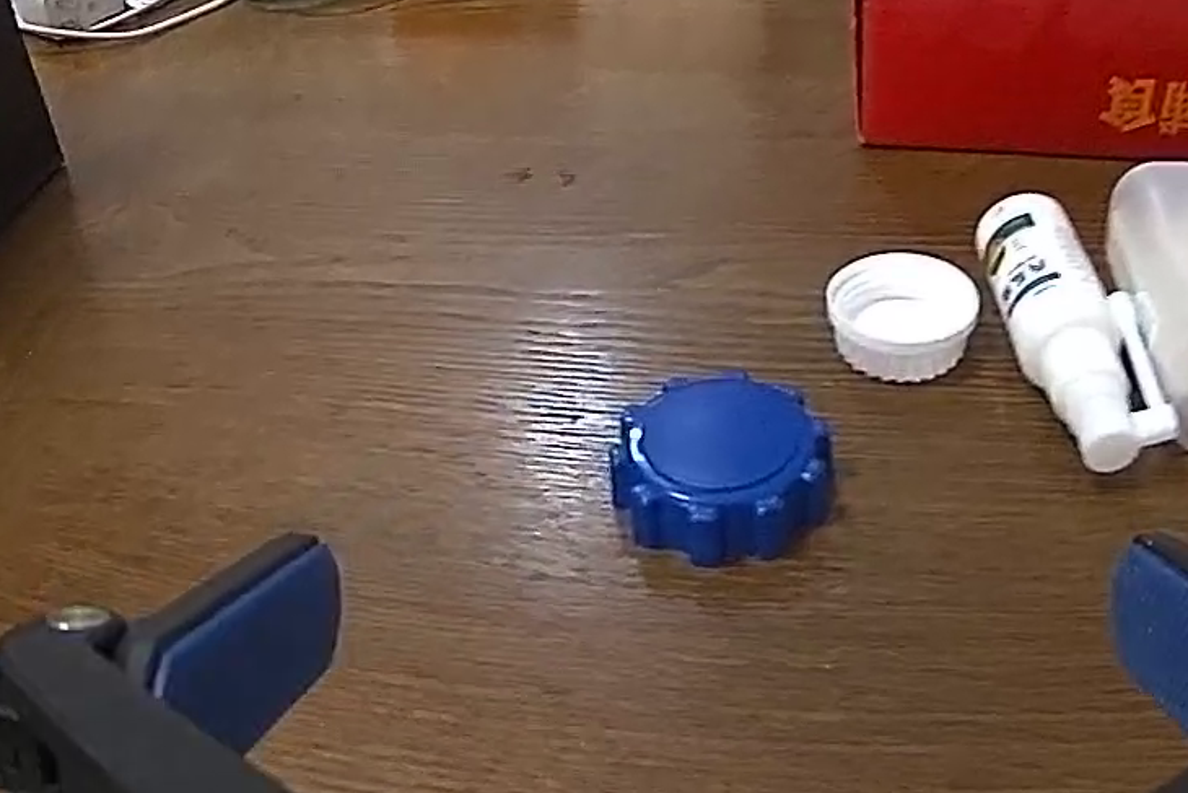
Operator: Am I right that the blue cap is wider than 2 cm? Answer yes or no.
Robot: yes
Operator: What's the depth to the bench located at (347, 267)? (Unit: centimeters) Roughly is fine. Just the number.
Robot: 38
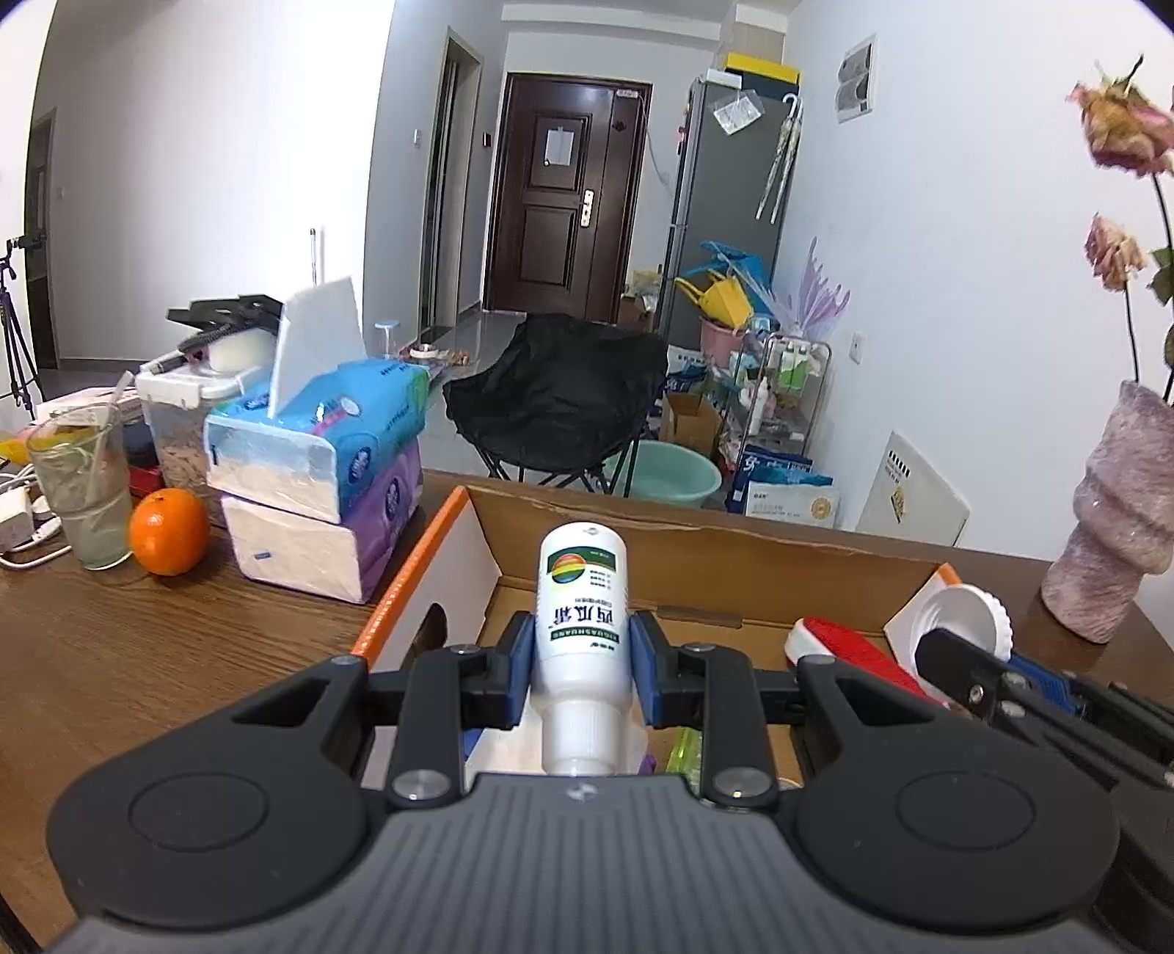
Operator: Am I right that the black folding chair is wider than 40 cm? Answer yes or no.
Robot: yes
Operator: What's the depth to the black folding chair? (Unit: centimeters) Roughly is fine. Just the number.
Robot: 160
